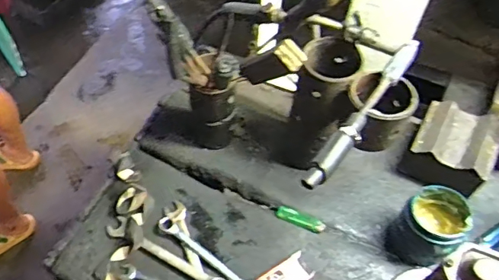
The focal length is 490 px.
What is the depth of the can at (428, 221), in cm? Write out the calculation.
Edge pixels: (458, 192), (403, 262)
True span parallel to the image plane ~ 13.8 cm
Span in the image = sqrt((458 - 403)**2 + (262 - 192)**2) = 89 px
Depth = focal length * true span / span in the image = 490 * 13.8 / 89 = 76.0 cm
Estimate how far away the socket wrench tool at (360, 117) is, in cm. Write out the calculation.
Edge pixels: (418, 42), (308, 187)
True span parallel to the image plane ~ 24.0 cm
Span in the image = sqrt((418 - 308)**2 + (187 - 42)**2) = 182 px
Depth = focal length * true span / span in the image = 490 * 24.0 / 182 = 64.6 cm
